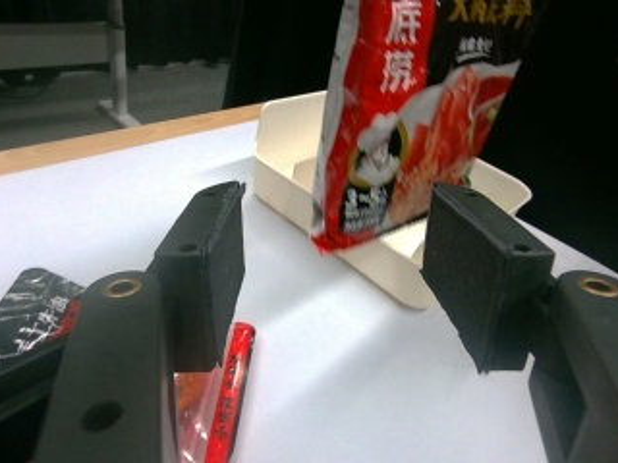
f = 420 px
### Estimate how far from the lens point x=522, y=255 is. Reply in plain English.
7.7 cm.

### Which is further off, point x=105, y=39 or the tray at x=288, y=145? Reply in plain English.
That would be point x=105, y=39.

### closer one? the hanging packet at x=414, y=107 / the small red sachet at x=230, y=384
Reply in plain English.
The hanging packet is nearer.

